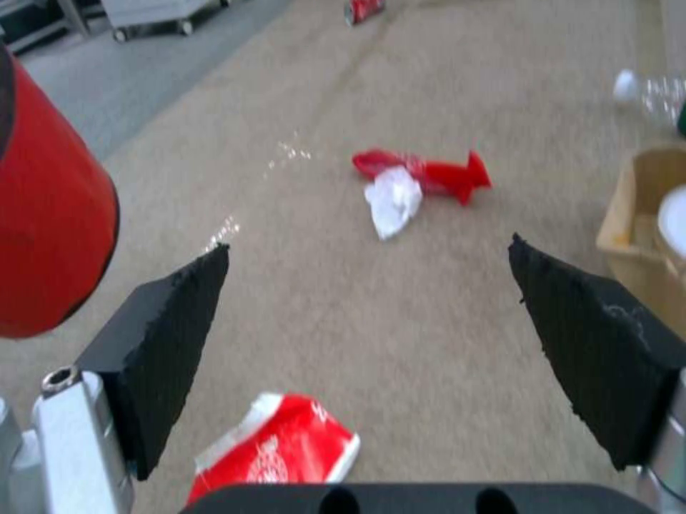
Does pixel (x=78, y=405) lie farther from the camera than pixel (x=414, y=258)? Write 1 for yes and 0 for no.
0
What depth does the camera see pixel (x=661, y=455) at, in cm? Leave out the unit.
6.9
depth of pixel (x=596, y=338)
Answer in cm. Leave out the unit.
8.4
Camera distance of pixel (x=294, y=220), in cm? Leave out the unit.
57.6
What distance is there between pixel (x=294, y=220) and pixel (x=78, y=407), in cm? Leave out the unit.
51.5
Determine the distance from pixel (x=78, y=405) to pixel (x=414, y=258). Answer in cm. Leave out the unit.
42.9
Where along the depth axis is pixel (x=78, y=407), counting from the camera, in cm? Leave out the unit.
6.6
